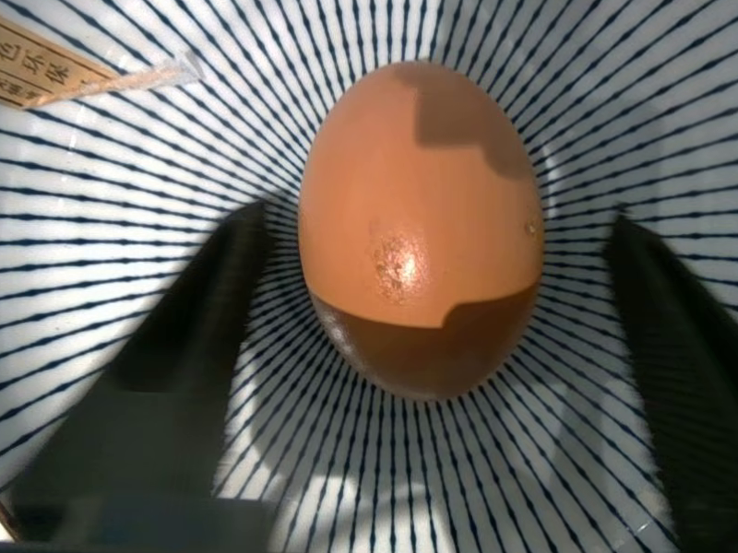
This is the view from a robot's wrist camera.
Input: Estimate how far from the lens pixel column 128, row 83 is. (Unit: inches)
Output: 4.7
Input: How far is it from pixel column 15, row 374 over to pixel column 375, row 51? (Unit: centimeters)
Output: 9.8
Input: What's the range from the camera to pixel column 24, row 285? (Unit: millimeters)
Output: 118
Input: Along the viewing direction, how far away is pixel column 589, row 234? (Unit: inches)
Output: 5.2
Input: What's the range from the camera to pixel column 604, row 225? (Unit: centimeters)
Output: 13.2
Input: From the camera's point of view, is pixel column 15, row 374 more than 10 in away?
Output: No
